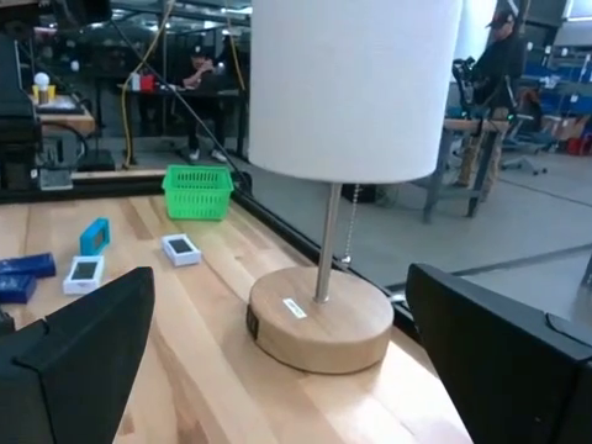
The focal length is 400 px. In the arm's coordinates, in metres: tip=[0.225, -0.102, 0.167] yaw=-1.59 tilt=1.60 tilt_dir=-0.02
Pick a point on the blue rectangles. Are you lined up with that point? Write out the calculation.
Blue rectangles: pixel (8, 281)
Spot straight below the gripper: below the image
Gap right in the image ≈ -0.254 m
Gap up in the image ≈ 0.269 m
Image right, in the arm's axes = (cos(yaw), sin(yaw)) = (cos(-1.59), sin(-1.59)) = (-0.019, -1.000)
Image up, in the arm's axes = (-sin(yaw), cos(yaw)) = (1.000, -0.019)
Move = gap right * image right + gap up * image up = -0.254 * (-0.019, -1.000) + 0.269 * (1.000, -0.019) = (0.274, 0.249) m
Target = tip + move = (0.225, -0.102) + (0.274, 0.249) = (0.499, 0.147) m
Distance to move = sqrt(0.274^2 + 0.249^2) = 0.370 m
Lined up (within 0.02 m)? 0.370 >= 0.02, so no
